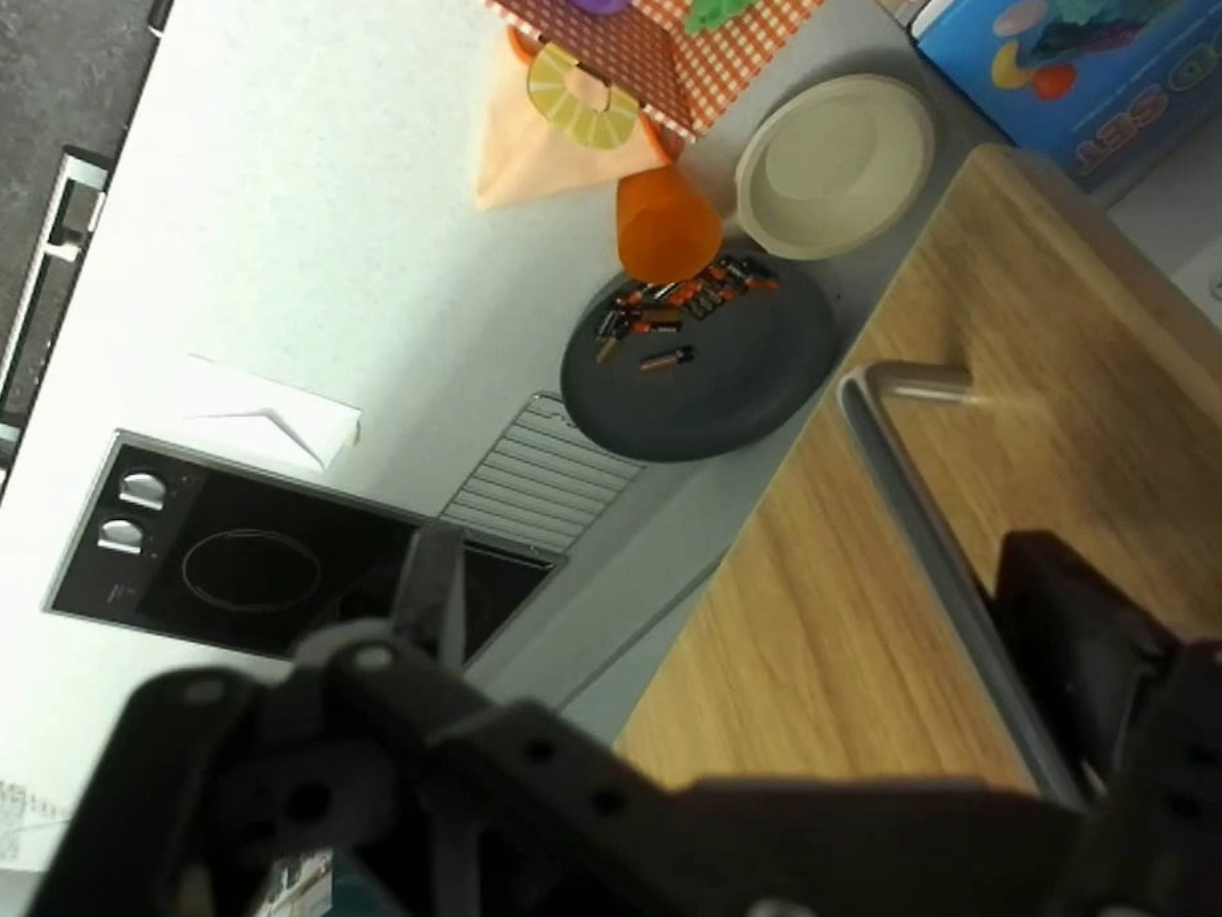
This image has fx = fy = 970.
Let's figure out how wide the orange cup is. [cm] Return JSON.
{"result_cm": 8.0}
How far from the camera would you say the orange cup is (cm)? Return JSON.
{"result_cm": 73.2}
